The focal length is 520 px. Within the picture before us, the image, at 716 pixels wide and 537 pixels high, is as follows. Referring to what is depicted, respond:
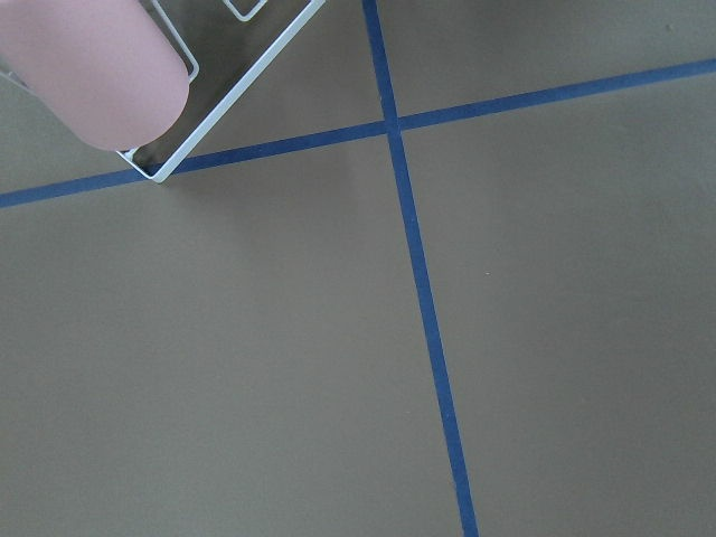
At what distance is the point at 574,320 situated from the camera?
360 millimetres

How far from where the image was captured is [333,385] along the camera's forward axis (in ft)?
1.190

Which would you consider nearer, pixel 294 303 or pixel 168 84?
pixel 168 84

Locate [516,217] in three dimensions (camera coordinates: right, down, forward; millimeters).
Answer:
(110, -38, 364)

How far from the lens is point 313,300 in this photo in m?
0.365

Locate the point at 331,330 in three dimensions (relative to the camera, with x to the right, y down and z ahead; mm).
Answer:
(-19, 41, 364)

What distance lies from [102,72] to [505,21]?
0.268 metres

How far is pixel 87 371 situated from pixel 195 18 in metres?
0.263

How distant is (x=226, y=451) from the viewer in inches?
14.27

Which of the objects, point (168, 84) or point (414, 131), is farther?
point (414, 131)

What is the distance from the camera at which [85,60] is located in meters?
0.249

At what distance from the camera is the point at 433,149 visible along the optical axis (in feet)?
1.204

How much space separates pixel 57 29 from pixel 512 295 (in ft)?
0.992

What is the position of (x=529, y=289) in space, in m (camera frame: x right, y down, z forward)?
(0.119, 0.012, 0.362)

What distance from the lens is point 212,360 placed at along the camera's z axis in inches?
14.37

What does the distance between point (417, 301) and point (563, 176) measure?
13.4cm

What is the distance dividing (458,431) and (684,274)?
0.625 feet

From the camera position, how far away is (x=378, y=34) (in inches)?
14.60

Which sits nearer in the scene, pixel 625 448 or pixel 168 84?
pixel 168 84

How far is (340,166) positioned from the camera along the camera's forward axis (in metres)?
0.368

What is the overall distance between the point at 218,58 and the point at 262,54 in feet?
0.103
